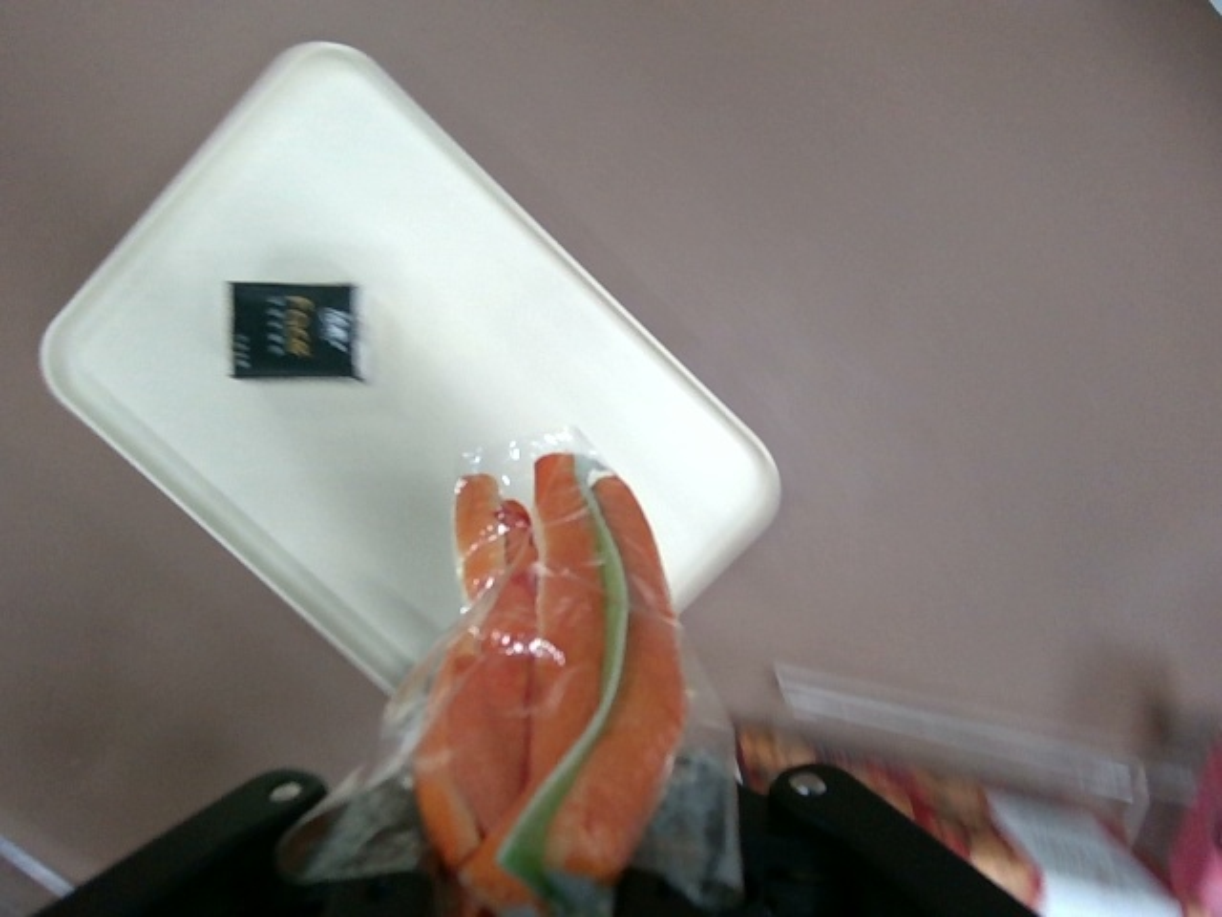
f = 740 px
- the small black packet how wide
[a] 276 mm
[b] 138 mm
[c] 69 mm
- [c] 69 mm
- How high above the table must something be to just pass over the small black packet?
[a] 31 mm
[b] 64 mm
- [a] 31 mm
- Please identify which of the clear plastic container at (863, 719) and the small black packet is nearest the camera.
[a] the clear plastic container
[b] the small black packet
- [b] the small black packet
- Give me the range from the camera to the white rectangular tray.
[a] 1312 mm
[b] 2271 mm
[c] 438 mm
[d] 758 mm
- [c] 438 mm
